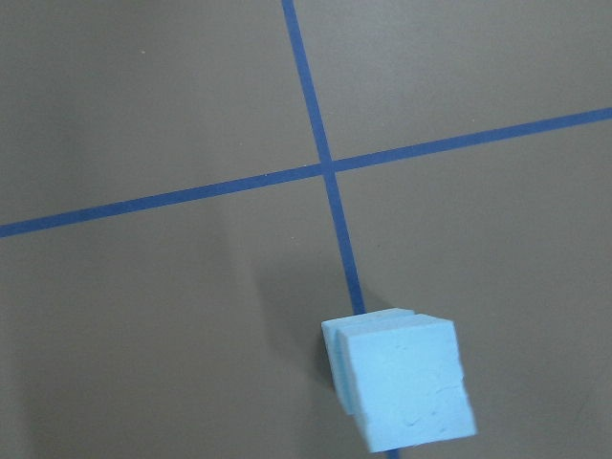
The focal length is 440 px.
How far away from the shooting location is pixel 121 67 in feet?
1.232

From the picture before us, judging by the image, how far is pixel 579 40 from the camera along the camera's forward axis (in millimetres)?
384

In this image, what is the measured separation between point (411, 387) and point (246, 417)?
169 mm

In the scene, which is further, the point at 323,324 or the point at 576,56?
the point at 576,56

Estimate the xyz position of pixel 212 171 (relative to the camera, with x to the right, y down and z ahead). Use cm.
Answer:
(-7.7, -5.0, 36.7)

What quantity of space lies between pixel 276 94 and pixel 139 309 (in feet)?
0.688

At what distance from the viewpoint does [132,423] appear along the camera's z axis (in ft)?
1.128

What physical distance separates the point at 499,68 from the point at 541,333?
22.4 centimetres

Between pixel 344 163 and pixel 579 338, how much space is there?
23.6 centimetres

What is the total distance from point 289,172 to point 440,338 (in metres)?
0.193

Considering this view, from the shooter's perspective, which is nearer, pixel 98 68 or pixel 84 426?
pixel 84 426

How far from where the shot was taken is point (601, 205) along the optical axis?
1.211 ft

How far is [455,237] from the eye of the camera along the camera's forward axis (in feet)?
1.196

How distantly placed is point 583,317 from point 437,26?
27.2 centimetres

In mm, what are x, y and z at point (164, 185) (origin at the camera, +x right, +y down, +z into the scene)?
(-116, -38, 365)

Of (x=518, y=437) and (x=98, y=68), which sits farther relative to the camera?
(x=98, y=68)

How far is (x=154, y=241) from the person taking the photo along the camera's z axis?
36.0cm

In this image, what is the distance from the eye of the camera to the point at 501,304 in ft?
1.177

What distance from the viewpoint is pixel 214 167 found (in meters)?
0.368

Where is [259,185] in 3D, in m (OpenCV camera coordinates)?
(-0.038, -0.038, 0.367)

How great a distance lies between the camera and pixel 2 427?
34.2cm
